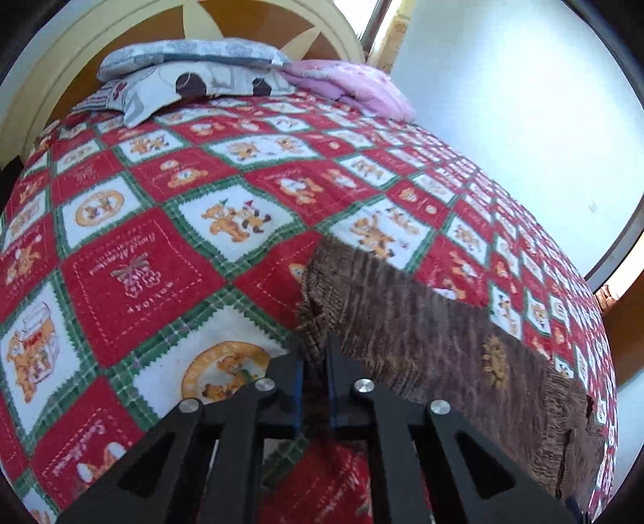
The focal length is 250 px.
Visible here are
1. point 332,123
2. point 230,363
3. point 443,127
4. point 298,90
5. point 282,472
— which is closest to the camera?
point 282,472

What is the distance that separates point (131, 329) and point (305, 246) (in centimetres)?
13.3

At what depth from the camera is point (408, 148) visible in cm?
54.4

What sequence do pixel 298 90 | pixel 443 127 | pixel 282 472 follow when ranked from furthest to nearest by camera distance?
pixel 443 127
pixel 298 90
pixel 282 472

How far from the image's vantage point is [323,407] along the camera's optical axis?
0.103m

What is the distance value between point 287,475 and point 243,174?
0.246 m

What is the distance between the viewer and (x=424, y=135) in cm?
88.0

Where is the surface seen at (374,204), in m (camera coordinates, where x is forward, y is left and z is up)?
(0.274, -0.070, 0.081)

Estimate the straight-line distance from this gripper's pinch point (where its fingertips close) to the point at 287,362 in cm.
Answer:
4.1

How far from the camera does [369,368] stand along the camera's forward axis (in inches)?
4.85

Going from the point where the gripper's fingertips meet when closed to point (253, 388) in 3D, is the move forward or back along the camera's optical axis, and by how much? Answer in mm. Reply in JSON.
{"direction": "back", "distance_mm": 58}

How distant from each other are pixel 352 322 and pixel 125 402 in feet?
0.432

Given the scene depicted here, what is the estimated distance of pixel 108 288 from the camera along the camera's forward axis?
10.9 cm

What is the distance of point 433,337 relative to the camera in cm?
15.6

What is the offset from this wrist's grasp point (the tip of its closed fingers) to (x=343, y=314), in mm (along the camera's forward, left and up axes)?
(13, -17, 11)

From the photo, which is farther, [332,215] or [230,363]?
[332,215]

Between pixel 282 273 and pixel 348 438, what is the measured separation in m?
0.114

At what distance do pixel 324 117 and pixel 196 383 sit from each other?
0.569m

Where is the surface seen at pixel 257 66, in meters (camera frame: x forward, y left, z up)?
(0.456, 0.149, 0.539)

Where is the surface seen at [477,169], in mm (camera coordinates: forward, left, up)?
(849, -724, 464)

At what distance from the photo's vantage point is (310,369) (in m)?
0.111

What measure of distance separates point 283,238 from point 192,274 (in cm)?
7.3

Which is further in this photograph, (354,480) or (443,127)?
(443,127)

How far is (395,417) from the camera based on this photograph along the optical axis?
0.199 ft

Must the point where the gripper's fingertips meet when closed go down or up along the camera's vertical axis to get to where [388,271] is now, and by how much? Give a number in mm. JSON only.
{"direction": "up", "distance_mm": 37}

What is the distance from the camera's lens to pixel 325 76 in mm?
701

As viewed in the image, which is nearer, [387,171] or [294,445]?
[294,445]
